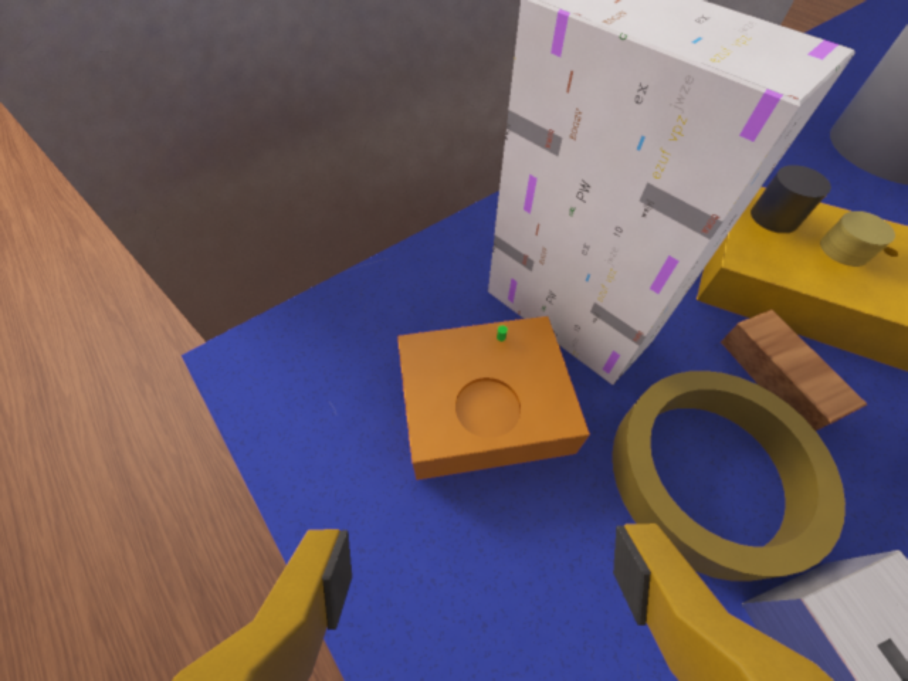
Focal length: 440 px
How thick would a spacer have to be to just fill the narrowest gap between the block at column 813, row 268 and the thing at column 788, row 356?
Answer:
~9 mm
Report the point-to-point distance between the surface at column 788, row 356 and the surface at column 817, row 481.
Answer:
~71 mm
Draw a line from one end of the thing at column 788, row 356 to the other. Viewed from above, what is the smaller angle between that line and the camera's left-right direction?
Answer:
~67°
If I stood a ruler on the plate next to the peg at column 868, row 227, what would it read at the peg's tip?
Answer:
~18 mm
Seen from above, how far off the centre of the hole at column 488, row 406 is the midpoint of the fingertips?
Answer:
~75 mm
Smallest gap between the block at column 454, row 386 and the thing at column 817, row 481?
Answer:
~19 mm
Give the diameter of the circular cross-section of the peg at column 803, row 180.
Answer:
~30 mm
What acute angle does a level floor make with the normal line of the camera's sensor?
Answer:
~57°
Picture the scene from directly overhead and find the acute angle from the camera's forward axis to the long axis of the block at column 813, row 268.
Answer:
~65°
